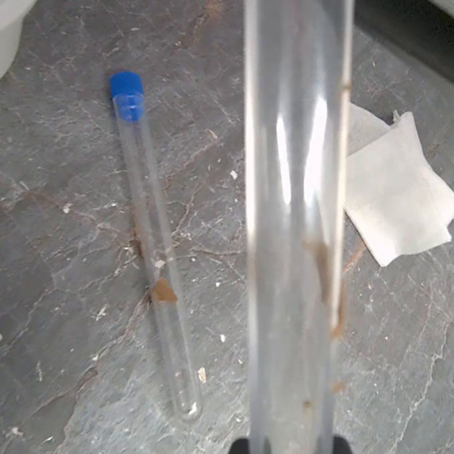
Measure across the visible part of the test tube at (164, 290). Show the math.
Actual size ≈ 16.1 cm
Edge pixels: (122, 72), (189, 420)
Apparent size = √((189 − 122)² + (420 − 72)²) = 354 px
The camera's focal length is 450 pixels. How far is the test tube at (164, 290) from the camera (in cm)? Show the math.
Depth = focal length × actual size ÷ apparent size = 450 × 16.1 ÷ 354 = 20.5 cm
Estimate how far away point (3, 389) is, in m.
0.177
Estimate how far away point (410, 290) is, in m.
0.296
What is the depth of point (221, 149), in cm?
25.4
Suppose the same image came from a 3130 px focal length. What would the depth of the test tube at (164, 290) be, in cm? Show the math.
Depth = focal length × actual size ÷ apparent size = 3130 × 16.1 ÷ 354 = 142.4 cm
